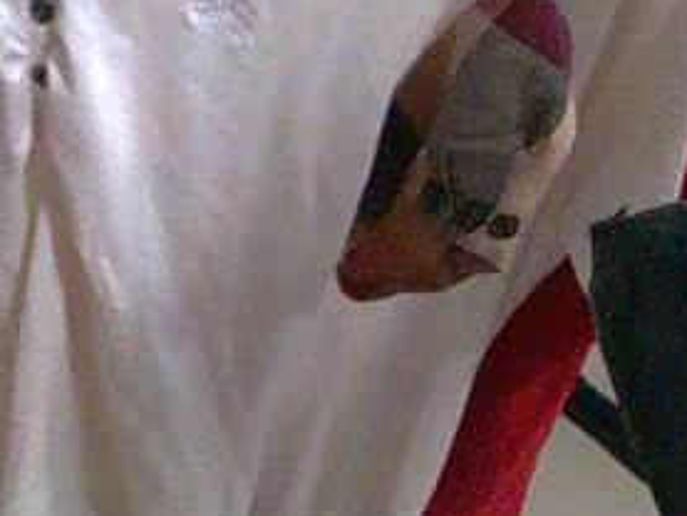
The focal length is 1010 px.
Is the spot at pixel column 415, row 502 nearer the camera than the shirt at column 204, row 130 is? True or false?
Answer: false
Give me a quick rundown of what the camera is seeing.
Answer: A shiny off-white fabric with folds fills most of the view, with two small dark round spots like buttons at the upper left. A multicolored patchwork piece in brown, grey, maroon and cream sits near the upper middle. On the right there's a red strip and a dark greenish-black piece.
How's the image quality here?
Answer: Soft, blurry and low-res
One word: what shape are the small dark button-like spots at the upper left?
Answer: Round
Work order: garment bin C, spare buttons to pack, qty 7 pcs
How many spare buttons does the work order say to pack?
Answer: The work order says to pack 7 pcs.
